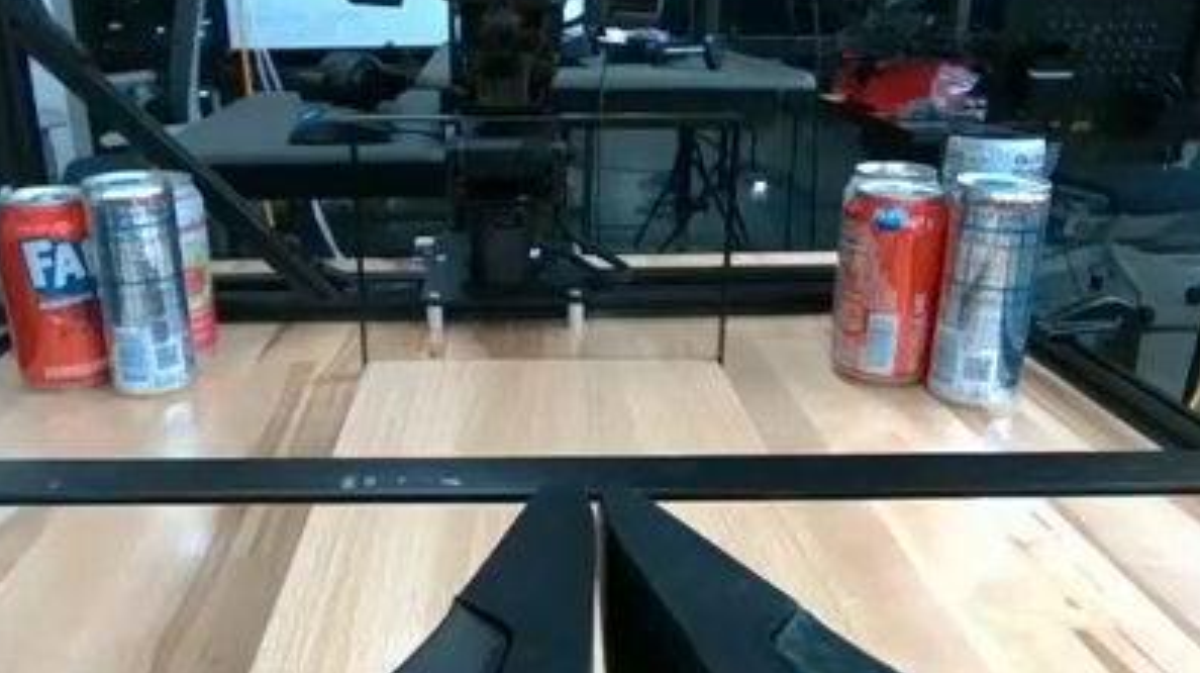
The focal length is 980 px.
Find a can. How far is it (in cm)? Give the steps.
Position in the image: (50, 289)
Endpoints: (33, 190), (63, 385)
Span in pixels = √((63 - 33)² + (385 - 190)²) = 197 px
True span ≈ 12.4 cm
Distance = focal length × true span / span in pixels = 980 × 12.4 / 197 = 61.7 cm
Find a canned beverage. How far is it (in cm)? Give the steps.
Position in the image: (889, 216)
Endpoints: (837, 267), (940, 278)
Span in pixels = √((940 - 837)² + (278 - 267)²) = 104 px
True span ≈ 6.1 cm
Distance = focal length × true span / span in pixels = 980 × 6.1 / 104 = 57.5 cm
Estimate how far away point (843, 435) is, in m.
0.569
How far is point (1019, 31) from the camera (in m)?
2.206
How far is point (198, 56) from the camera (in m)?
3.015
